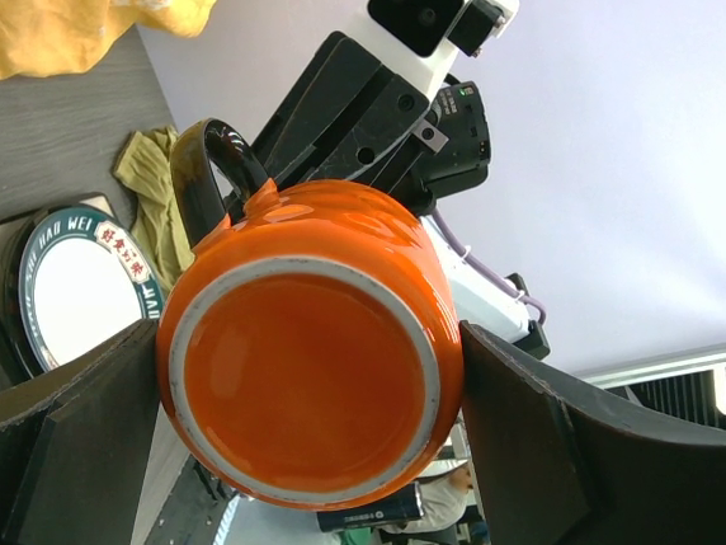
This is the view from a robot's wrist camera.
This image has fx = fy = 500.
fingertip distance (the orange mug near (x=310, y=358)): 1.0 inches
